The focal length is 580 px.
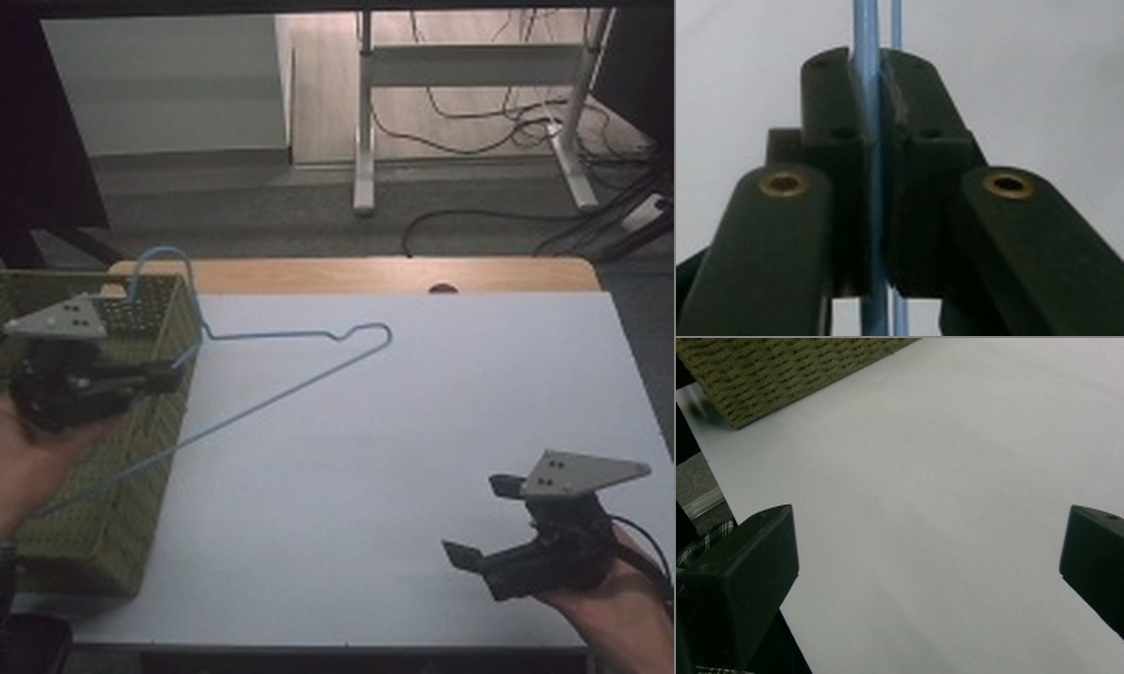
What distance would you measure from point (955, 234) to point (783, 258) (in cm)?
2.7

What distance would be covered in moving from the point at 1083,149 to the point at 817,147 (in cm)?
34.6

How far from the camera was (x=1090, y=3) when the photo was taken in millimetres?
490

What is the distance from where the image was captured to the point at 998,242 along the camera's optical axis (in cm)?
7.2

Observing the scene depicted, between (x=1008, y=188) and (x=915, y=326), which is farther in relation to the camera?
(x=915, y=326)

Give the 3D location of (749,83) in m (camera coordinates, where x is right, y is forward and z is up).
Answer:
(-0.103, 0.380, 0.058)

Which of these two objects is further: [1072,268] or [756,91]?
[756,91]

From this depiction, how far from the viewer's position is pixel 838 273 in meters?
0.09

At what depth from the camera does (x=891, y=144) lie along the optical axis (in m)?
0.10

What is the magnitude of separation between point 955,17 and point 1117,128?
0.14 metres

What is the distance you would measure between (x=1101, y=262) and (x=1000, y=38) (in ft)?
1.30

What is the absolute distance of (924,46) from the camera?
1.406 feet

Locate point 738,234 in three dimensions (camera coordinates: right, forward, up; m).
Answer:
(-0.020, 0.069, -0.008)

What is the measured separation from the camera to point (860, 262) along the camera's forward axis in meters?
0.09

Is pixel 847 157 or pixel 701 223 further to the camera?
pixel 701 223

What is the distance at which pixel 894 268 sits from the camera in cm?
9.4

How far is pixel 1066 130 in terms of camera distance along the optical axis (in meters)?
0.41

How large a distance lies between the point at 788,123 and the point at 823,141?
289mm

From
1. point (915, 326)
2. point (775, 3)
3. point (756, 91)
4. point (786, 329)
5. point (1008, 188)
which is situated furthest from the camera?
point (775, 3)

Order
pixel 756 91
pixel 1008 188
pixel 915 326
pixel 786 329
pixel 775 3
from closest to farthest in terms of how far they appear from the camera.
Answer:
pixel 786 329
pixel 1008 188
pixel 915 326
pixel 756 91
pixel 775 3

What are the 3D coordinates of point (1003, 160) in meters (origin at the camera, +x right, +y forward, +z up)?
(0.066, 0.387, 0.005)

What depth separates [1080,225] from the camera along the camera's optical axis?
0.08 meters
